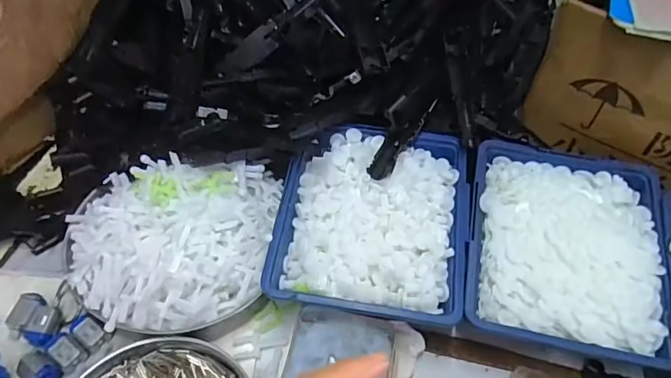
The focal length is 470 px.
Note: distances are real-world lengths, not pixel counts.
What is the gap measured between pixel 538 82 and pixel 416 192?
6.43 inches

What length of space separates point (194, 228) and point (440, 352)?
0.212m

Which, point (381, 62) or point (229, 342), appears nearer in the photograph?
point (229, 342)

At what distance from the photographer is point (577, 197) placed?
36.4 centimetres

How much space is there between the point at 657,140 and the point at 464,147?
0.155 m

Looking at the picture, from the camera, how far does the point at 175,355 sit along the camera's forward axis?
339 millimetres

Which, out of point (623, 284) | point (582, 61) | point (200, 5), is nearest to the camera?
point (623, 284)

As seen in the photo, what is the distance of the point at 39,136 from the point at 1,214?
90 mm

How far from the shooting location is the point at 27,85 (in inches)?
17.62

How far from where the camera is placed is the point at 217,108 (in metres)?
0.420

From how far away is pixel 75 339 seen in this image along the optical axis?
0.342 meters

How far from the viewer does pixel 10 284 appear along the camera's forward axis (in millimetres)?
382

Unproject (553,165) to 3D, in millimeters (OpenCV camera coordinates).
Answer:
(184, -20, 395)

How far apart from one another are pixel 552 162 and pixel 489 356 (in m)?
0.169

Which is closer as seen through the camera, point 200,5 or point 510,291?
point 510,291

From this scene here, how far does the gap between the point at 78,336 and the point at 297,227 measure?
178 mm

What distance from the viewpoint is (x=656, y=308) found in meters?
0.326

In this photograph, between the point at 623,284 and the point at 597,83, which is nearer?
the point at 623,284

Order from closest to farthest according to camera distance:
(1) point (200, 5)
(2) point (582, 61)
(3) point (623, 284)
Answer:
(3) point (623, 284) → (2) point (582, 61) → (1) point (200, 5)

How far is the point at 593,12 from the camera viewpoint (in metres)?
0.356

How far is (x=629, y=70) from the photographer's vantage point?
0.363m

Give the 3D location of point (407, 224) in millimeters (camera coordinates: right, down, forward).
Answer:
(55, 27, 355)

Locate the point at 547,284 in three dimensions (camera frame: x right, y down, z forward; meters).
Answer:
(0.152, 0.068, 0.334)
